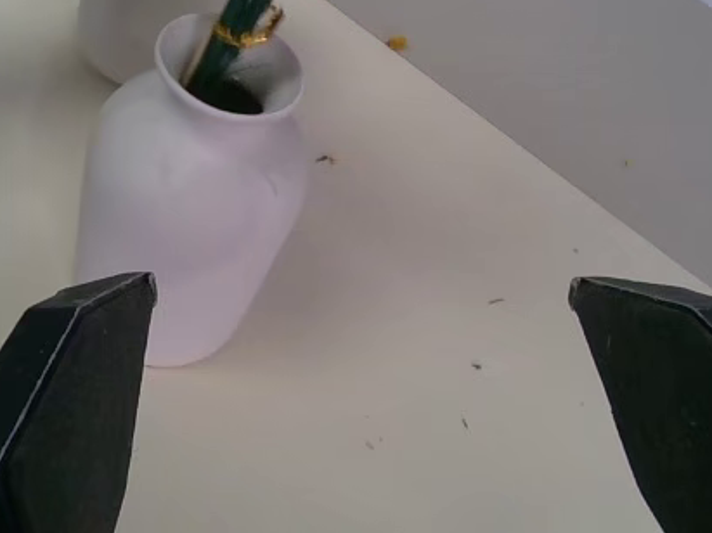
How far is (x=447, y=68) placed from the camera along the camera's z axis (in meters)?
0.48

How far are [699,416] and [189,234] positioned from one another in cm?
16.3

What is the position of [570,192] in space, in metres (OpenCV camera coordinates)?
(0.139, -0.048, 0.453)

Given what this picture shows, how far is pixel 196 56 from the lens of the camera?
0.687 ft

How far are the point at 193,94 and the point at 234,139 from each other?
0.03 m

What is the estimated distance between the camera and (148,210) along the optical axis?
20.9cm

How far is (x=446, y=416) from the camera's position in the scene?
1.041 feet

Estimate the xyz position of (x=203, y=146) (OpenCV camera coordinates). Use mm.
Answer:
(-45, -35, 198)

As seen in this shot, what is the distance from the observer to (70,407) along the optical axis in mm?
69

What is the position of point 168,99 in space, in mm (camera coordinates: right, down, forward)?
(-56, -50, 199)

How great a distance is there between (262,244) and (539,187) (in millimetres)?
266

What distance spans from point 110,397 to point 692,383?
0.07 m

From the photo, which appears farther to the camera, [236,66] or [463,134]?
[463,134]

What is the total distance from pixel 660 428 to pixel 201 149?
15.0 centimetres

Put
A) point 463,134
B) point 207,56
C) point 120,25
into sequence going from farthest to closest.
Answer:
point 463,134 → point 120,25 → point 207,56

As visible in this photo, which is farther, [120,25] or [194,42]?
[120,25]

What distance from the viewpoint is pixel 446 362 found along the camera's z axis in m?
0.33

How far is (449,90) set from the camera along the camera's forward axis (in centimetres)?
46.5

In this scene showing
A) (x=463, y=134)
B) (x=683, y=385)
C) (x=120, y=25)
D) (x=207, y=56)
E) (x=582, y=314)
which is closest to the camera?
(x=683, y=385)

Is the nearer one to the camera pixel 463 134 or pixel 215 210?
pixel 215 210

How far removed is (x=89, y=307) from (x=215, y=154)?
0.417 feet

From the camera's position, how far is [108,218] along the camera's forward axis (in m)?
0.22

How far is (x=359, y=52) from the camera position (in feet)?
1.48
